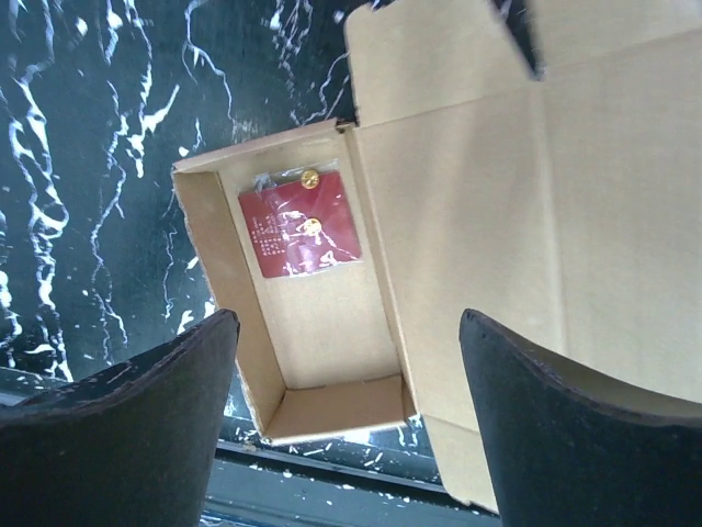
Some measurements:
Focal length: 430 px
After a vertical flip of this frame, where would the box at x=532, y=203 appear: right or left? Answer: right
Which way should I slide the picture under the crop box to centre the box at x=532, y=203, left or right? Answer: left
